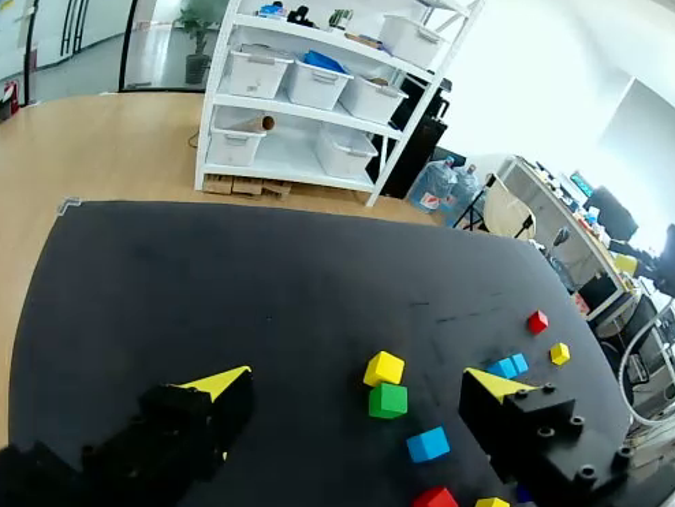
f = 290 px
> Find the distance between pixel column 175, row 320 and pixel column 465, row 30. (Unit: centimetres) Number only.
173
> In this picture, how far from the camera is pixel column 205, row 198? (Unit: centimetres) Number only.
147
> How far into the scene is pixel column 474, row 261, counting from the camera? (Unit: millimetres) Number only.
549
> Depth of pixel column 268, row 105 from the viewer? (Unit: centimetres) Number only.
126
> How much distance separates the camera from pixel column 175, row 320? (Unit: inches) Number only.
10
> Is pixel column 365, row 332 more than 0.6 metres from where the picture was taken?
No.
